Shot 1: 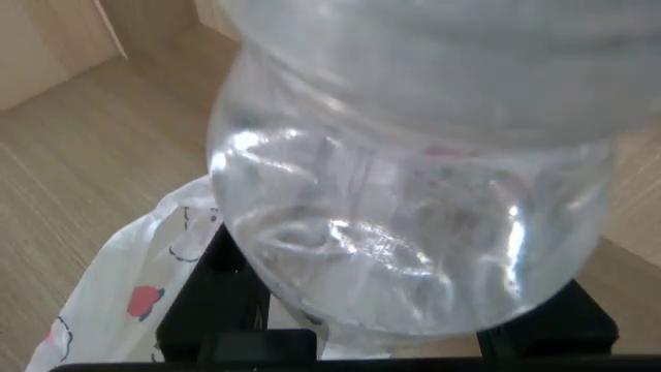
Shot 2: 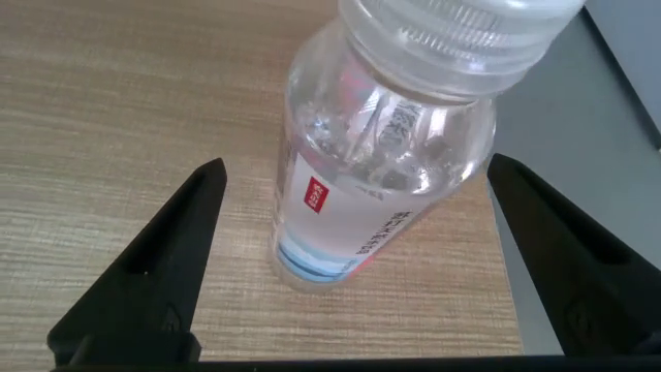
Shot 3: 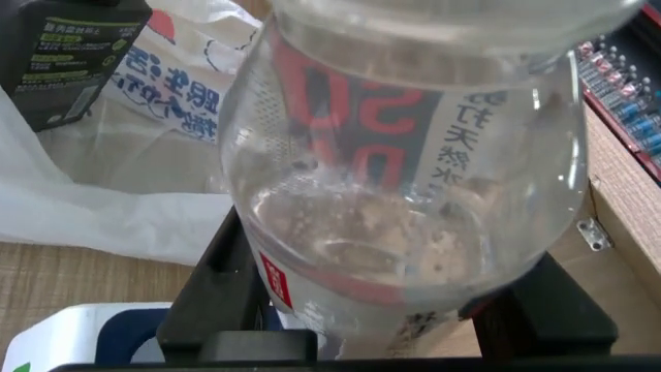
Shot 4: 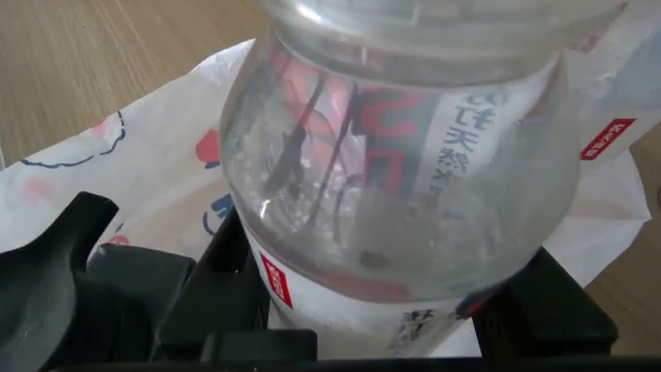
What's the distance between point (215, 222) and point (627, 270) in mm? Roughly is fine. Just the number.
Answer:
265
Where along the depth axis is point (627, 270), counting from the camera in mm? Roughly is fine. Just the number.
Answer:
217
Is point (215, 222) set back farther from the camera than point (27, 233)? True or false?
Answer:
True
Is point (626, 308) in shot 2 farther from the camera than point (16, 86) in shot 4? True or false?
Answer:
False
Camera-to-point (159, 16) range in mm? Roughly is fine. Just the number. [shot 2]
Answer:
282
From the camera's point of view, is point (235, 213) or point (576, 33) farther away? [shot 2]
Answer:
point (576, 33)
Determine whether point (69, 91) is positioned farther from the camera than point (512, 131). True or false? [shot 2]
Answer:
False
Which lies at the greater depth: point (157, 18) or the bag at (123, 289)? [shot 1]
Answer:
point (157, 18)
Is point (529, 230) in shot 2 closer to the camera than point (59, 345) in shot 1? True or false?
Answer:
True
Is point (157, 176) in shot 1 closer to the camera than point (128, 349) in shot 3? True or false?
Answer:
False
